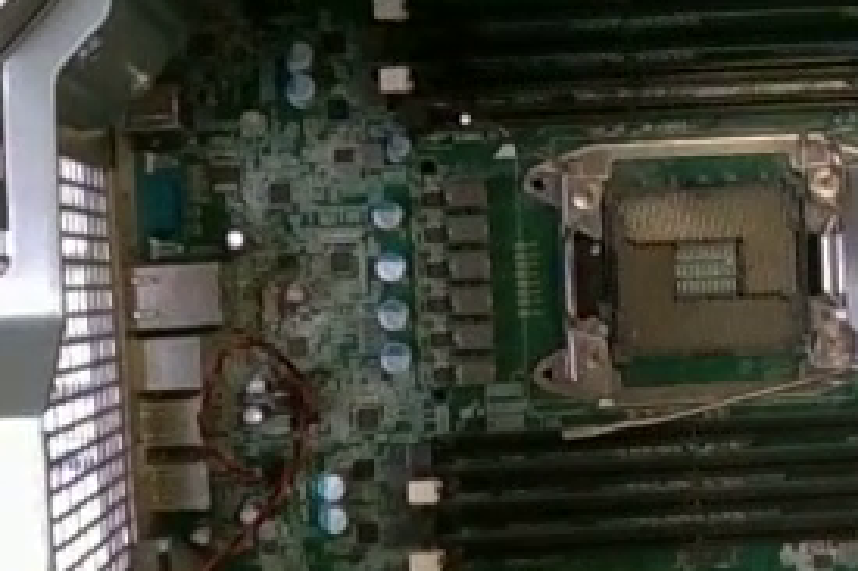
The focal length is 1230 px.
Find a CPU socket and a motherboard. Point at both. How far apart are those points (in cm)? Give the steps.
CPU socket: pixel (712, 251), depth ≈ 35.5 cm
Motherboard: pixel (634, 344), depth ≈ 35.4 cm
Offset in the image plane ≈ 3.5 cm
Depth offset = 35.5 - 35.4 = 0.1 cm
Total distance = √(offset in the image plane² + depth offset²) = √(3.5² + 0.1²) = 3.5 cm
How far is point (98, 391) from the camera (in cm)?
27.7
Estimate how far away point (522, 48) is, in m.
0.352
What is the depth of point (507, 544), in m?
0.356
